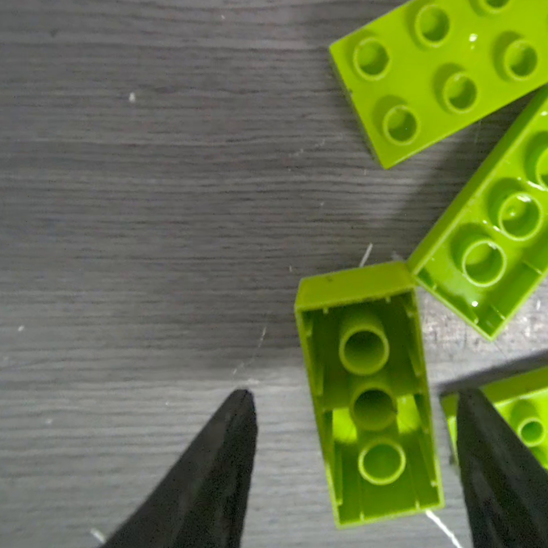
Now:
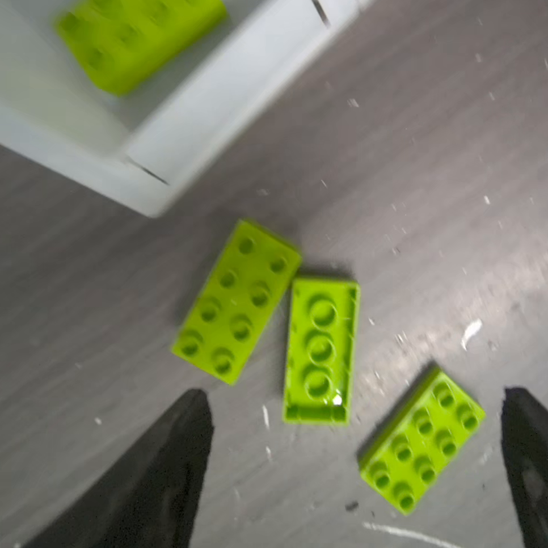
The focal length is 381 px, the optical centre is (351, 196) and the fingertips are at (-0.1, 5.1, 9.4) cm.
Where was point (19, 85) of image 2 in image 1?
out of view
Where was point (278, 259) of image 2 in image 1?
out of view
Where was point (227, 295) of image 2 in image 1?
[469, 23]
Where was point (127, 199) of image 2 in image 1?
out of view
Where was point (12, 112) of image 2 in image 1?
out of view
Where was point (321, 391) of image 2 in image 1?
[479, 271]
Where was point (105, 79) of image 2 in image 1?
out of view
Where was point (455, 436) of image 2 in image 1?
out of view
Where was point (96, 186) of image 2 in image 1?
out of view
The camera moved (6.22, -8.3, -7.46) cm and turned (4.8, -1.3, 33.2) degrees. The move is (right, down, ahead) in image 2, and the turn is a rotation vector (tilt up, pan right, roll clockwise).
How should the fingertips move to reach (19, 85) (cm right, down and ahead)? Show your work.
Same point in image 1: out of view, so can't triangulate
Depth by eye ≈ 12.1 cm
Right of the camera ≈ -10.6 cm
Down from the camera ≈ -3.3 cm
Offset = (right, down, depth) - fingertips = (-10.6, -3.3, 12.1) - (-0.1, 5.1, 9.4) = (-10.5, -8.4, 2.7) cm
If I closed now, would that point be between the fingertips? no
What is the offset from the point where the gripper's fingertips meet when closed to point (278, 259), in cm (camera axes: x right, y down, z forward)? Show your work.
Same point in image 1: out of view, so can't triangulate
Depth by eye ≈ 17.2 cm
Right of the camera = (x - centre x) × depth / focal length = (278 - 351) × 17.2 / 381 = -3.3 cm
Down from the camera = (y - centre y) × depth / focal length = (259 - 196) × 17.2 / 381 = 2.8 cm
Offset = (right, down, depth) - fingertips = (-3.3, 2.8, 17.2) - (-0.1, 5.1, 9.4) = (-3.2, -2.3, 7.8) cm
If I closed now, would that point be between the fingertips? no
